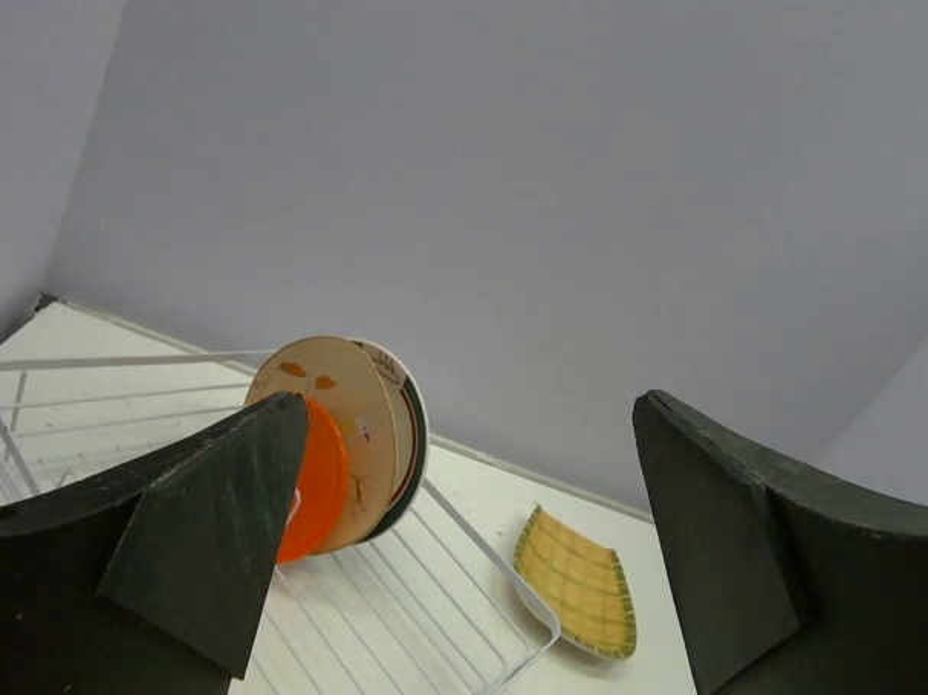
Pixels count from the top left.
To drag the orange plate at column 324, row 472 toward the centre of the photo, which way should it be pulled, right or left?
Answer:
Right.
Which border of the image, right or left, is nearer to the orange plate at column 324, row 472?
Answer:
Left.
